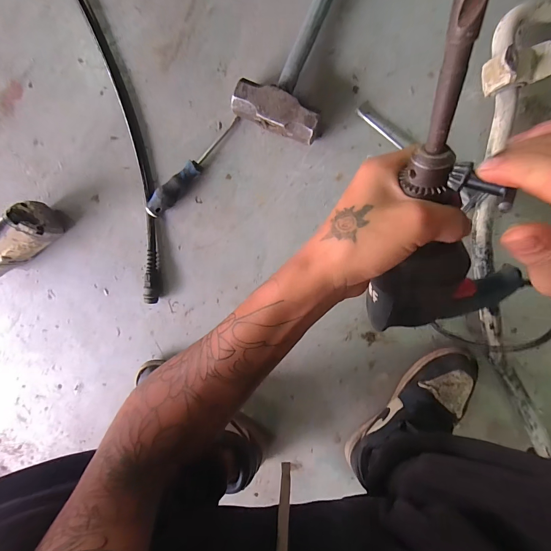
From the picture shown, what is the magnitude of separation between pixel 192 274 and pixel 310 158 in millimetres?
278

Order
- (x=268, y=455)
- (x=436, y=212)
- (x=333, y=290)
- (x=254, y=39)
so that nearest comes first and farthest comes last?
(x=436, y=212)
(x=333, y=290)
(x=254, y=39)
(x=268, y=455)

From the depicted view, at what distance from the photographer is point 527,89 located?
1.474 ft

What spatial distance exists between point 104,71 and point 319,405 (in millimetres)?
674

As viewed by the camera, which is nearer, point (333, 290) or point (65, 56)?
point (333, 290)

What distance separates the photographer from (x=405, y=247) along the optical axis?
0.184 m

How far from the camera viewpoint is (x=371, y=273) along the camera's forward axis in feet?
0.645

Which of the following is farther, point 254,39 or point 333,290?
point 254,39

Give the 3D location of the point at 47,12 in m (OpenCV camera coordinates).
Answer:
(-0.363, -0.421, 0.489)

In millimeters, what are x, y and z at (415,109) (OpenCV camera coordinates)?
(211, -250, 463)

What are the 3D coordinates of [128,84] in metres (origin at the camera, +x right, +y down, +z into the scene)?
(-0.241, -0.313, 0.501)

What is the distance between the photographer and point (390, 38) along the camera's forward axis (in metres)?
0.447

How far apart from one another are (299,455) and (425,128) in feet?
1.969

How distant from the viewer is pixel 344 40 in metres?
0.455

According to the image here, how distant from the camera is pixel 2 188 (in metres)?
0.552

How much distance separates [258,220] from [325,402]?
34.6 cm

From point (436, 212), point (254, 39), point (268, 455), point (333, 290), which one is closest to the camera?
point (436, 212)

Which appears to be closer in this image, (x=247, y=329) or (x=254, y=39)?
(x=247, y=329)

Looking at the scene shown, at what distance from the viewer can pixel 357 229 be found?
0.620 ft

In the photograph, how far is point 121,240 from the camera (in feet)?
1.780

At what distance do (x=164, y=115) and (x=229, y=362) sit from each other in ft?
1.495

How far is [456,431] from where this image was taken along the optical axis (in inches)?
21.05

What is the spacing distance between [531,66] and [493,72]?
4.3 centimetres
